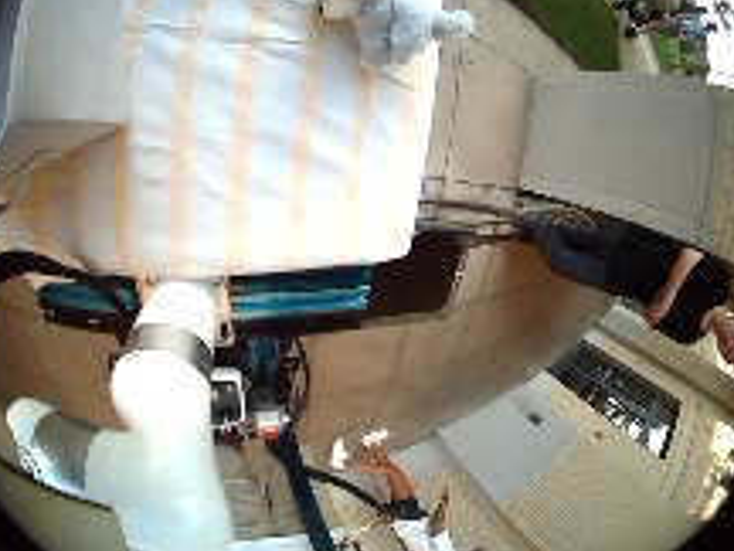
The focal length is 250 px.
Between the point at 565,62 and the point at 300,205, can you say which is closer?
the point at 300,205

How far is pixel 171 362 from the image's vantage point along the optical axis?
18.6 cm

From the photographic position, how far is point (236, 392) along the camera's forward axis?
1.492 feet

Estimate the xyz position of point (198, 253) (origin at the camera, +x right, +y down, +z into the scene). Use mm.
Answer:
(-181, -14, 248)

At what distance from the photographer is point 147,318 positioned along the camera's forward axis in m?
0.211

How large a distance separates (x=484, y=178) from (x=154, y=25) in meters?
1.533

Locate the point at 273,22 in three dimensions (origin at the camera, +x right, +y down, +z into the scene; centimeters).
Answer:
(-9.3, -23.8, 15.6)

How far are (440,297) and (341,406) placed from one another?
1286 mm

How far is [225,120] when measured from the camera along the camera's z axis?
0.631 feet

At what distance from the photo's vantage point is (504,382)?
9.894ft

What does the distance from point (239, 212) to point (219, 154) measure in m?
0.064

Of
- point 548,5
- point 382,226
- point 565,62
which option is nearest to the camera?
point 382,226

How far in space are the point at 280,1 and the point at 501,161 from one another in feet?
5.024

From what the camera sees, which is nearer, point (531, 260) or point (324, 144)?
point (324, 144)

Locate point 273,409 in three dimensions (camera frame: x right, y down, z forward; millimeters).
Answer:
(-206, 322, 564)

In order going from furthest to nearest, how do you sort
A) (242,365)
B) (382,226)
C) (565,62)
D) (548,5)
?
(565,62) > (548,5) > (242,365) > (382,226)

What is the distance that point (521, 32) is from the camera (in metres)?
0.957

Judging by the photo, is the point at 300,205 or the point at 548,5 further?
the point at 548,5

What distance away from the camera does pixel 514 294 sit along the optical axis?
6.712 ft

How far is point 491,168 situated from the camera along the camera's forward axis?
4.300 feet

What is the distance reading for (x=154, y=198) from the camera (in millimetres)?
201

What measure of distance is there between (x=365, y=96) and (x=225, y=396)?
0.552 meters

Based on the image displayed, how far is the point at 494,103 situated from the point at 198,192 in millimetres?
1529
